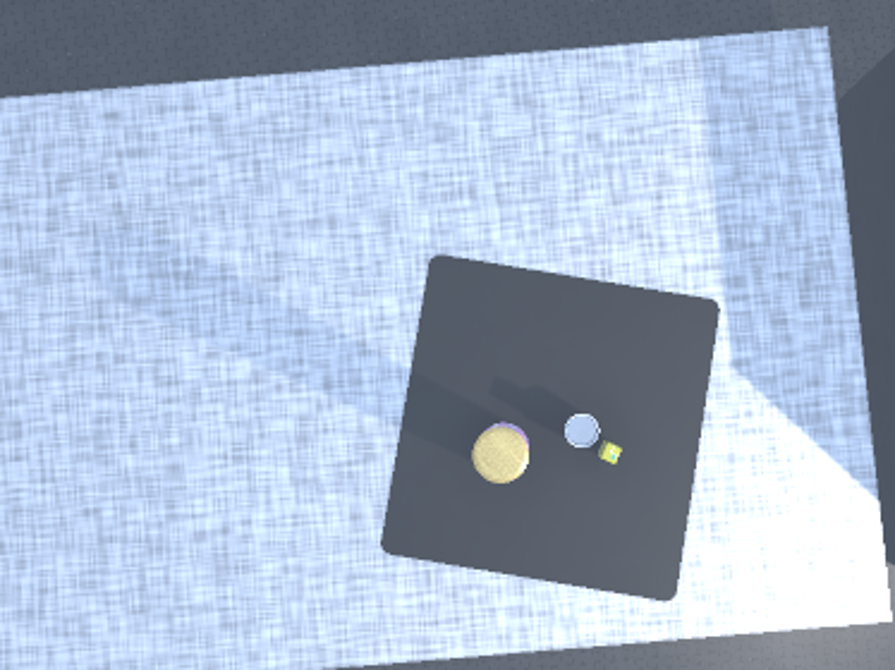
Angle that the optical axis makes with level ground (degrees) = 85°
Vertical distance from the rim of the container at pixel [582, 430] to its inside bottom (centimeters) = 2.0 cm
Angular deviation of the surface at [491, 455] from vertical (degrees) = 89°
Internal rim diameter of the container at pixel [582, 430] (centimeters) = 3.3 cm
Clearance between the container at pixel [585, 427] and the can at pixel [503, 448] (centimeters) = 4.0 cm
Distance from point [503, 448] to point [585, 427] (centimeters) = 15.3 cm
